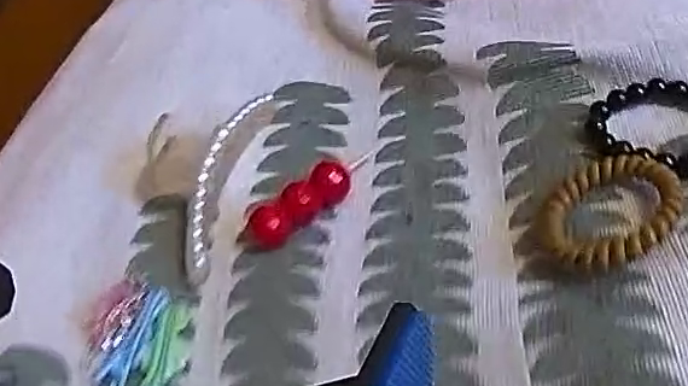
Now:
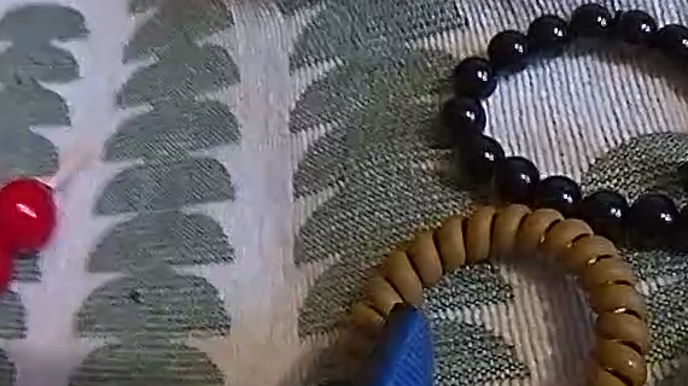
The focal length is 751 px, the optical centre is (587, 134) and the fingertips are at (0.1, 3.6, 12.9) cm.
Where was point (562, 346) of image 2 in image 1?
[644, 212]
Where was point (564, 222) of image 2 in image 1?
[645, 162]
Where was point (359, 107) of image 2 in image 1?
[538, 129]
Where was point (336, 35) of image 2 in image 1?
[523, 97]
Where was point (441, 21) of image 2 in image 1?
[580, 89]
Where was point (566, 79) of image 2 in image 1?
[645, 113]
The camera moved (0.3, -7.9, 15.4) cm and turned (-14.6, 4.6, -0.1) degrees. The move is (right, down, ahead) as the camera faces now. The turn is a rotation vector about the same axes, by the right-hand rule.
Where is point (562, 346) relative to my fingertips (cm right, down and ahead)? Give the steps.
In image 1: (644, 212)
Lens distortion: small
Corrected for the turn = (644, 212) rotated by (14.6, -4.6, 0.1) degrees = (583, 19)
Shift in y = 19 - 346 = -327 px
Pixels from centre = 19 - 134 = -115 px
Depth = (focal length * move down - pixels from centre * move ahead) / shift = (751 * (-7.9) - (-115) * 15.4) / (-327) = (-5932.9 - (-1771)) / (-327) = -4161.9 / (-327) = 12.7 cm
Right of the camera = (x - centre x) * depth / focal length = (562 - 587) * 12.7 / 751 = -0.4 cm
Down from the camera = (y - centre y) * depth / focal length = (346 - 134) * 12.7 / 751 = 3.6 cm
From the fingertips = (right, down, depth) - fingertips = (-0.4, 3.6, 12.7) - (0.1, 3.6, 12.9) = (-0.5, 0.0, -0.2) cm
If I closed now, would that point be between the fingertips? yes
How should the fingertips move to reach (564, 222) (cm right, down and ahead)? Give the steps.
In image 1: (645, 162)
Lens distortion: small
Corrected for the turn = (645, 162) rotated by (14.6, -4.6, 0.1) degrees = (585, -32)
Shift in y = -32 - 222 = -254 px
Pixels from centre = -32 - 134 = -166 px
Depth = (focal length * move down - pixels from centre * move ahead) / shift = (751 * (-7.9) - (-166) * 15.4) / (-254) = (-5932.9 - (-2556.4)) / (-254) = -3376.5 / (-254) = 13.3 cm
Right of the camera = (x - centre x) * depth / focal length = (564 - 587) * 13.3 / 751 = -0.4 cm
Down from the camera = (y - centre y) * depth / focal length = (222 - 134) * 13.3 / 751 = 1.6 cm
From the fingertips = (right, down, depth) - fingertips = (-0.4, 1.6, 13.3) - (0.1, 3.6, 12.9) = (-0.5, -2.0, 0.4) cm
If I closed now, would that point be between the fingertips? no
